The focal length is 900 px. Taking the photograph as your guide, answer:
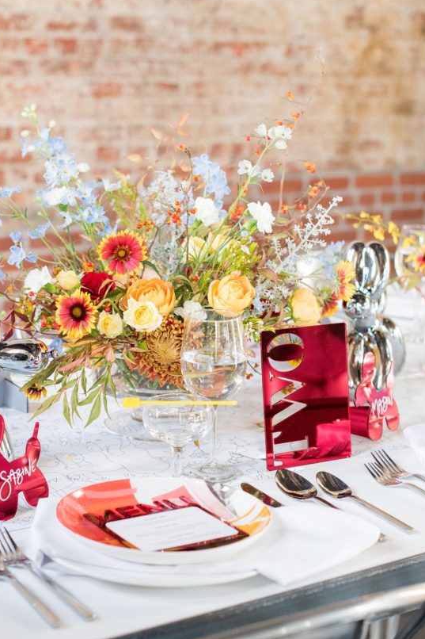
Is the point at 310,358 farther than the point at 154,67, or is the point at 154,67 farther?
the point at 154,67

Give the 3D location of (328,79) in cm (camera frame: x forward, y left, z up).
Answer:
(376, -48, 99)

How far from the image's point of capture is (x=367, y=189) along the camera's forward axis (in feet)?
13.0

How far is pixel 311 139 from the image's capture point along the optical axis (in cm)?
375

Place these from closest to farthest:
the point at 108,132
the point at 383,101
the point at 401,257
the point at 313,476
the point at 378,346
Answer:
the point at 313,476 → the point at 378,346 → the point at 401,257 → the point at 108,132 → the point at 383,101

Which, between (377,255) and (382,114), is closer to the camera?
(377,255)

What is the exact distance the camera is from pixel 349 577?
1.03 metres

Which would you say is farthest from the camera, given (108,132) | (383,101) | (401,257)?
(383,101)

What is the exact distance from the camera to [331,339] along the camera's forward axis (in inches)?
57.7

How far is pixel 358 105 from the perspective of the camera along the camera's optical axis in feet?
12.6

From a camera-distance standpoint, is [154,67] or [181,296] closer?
[181,296]

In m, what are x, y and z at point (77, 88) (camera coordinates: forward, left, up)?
(3.22, 0.48, 0.82)

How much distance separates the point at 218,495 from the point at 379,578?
237mm

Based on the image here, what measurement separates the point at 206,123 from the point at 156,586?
2731 millimetres

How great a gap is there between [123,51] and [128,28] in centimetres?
9

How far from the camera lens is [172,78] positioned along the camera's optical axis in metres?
3.40

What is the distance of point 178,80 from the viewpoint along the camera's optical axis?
341 centimetres

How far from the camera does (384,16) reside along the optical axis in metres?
3.86

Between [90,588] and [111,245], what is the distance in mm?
581

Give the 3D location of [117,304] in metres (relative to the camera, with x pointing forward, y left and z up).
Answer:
(1.45, 0.15, 0.02)

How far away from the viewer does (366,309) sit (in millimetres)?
1727

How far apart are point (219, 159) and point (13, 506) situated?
8.31 ft

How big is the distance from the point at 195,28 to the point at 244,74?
0.27 meters
